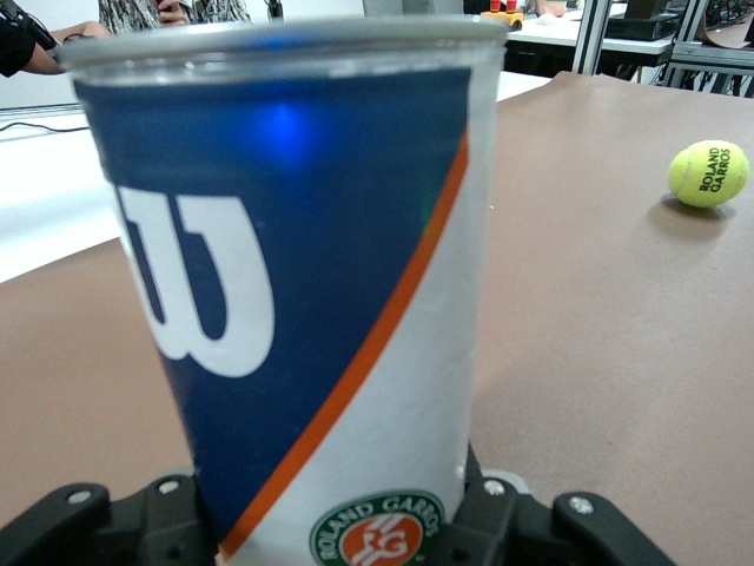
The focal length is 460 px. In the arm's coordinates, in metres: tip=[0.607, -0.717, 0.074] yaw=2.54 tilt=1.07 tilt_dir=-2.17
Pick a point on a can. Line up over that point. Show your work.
Can: at (306, 307)
Spot straight below the gripper: (360, 560)
Error right in the picture ≈ 0.000 m
Error up in the picture ≈ -0.048 m (measured in the arm's xy plane; from this camera angle, the point appears above the landing spot)
Picture right, in the arm's axes = (cos(yaw), sin(yaw)) = (cos(2.54), sin(2.54)) = (-0.824, 0.566)
Picture up, in the arm's axes = (-sin(yaw), cos(yaw)) = (-0.566, -0.824)
Move = error right · picture right + error up · picture up = 0.000 · (-0.824, 0.566) + (-0.048) · (-0.566, -0.824) = (0.027, 0.040) m
New position = tip + move = (0.607, -0.717) + (0.027, 0.040) = (0.634, -0.677) m
Distance to move = √(0.027² + 0.040²) = 0.048 m
Lined up already (within 0.02 m)? 0.048 ≥ 0.02, so no
